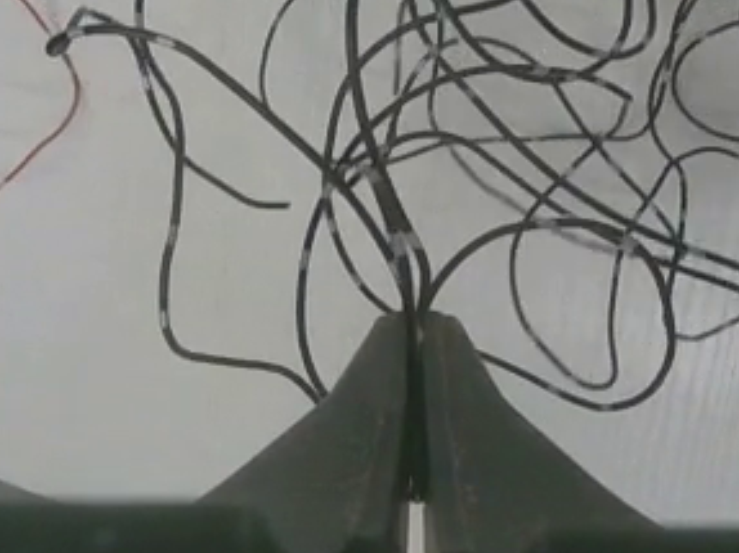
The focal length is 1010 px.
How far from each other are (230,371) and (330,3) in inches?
5.46

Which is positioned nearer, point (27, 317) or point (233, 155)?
point (233, 155)

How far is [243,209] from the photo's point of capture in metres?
0.343

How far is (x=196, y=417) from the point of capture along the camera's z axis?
37.9cm

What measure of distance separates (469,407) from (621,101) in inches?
7.94

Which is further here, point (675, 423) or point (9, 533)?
point (675, 423)

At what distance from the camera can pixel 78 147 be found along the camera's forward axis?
1.187 feet

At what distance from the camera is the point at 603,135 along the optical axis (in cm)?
28.8

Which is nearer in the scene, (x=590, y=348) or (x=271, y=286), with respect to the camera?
(x=590, y=348)

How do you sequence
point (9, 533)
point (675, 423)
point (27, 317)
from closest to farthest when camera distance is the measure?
point (9, 533), point (675, 423), point (27, 317)

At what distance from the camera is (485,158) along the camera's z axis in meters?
0.304

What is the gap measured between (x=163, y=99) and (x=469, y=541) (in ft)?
0.967

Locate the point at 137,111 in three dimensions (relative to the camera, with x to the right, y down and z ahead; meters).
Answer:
(-0.080, -0.058, 0.347)

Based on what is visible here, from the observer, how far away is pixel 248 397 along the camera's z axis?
367 millimetres

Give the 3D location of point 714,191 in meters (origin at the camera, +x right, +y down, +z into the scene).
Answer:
(0.100, -0.025, 0.281)

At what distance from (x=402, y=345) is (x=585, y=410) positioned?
20.6 centimetres

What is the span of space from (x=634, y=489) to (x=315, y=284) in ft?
0.412

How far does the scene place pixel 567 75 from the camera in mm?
286

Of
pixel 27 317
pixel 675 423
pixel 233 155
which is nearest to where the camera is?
pixel 675 423

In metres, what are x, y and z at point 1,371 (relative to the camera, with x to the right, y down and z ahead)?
(-0.148, 0.038, 0.410)

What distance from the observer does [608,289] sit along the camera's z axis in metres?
0.302

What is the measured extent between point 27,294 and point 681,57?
0.851ft

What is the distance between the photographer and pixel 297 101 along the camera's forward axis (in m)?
0.323
